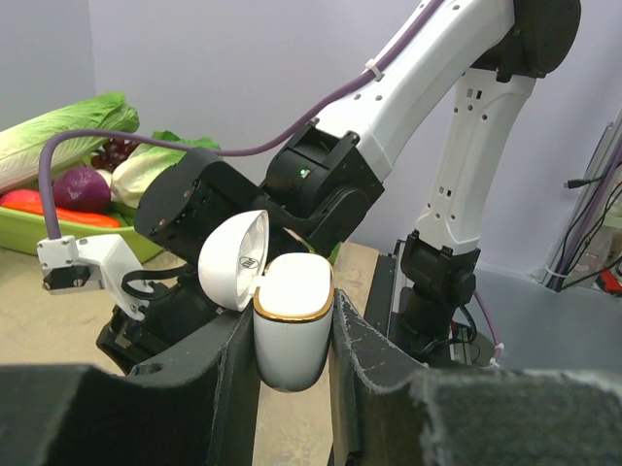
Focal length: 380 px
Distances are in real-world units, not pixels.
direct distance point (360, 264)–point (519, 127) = 0.369 metres
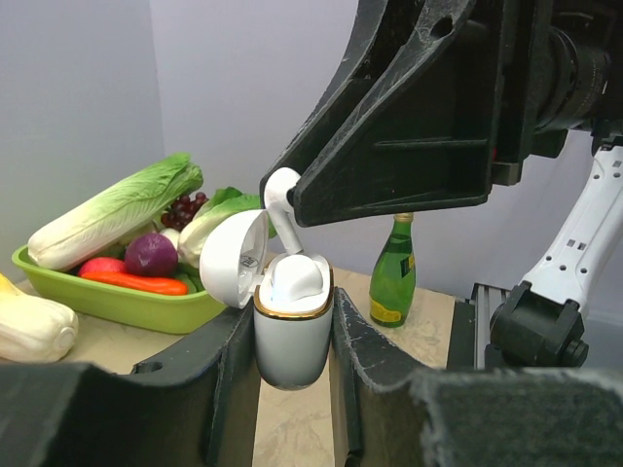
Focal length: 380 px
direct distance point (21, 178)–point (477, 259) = 0.803 metres
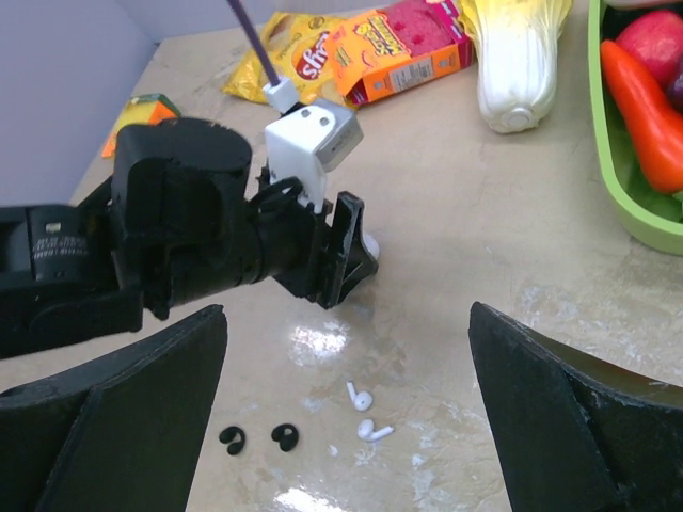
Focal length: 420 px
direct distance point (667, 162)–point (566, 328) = 0.148 metres
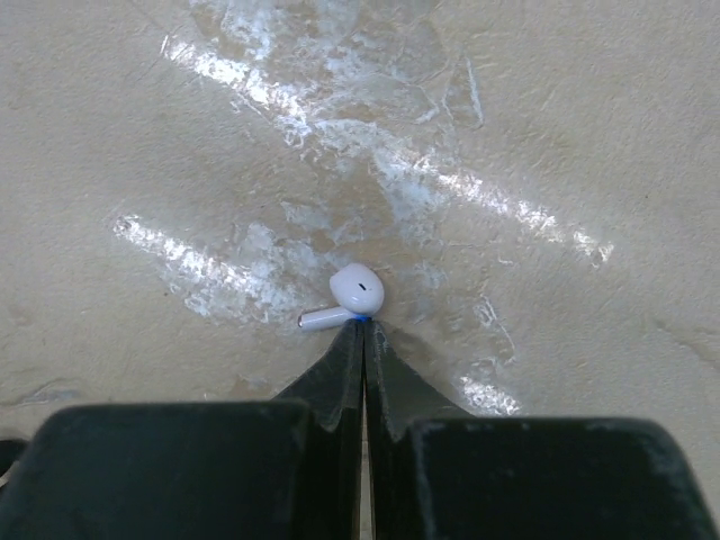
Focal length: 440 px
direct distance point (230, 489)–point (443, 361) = 0.128 metres
